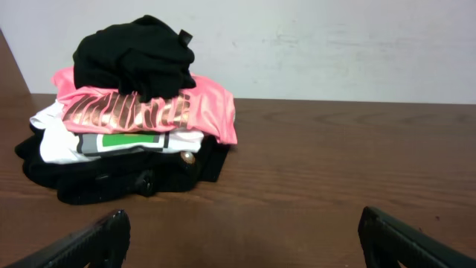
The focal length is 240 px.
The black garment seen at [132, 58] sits 29.2 cm from the camera.
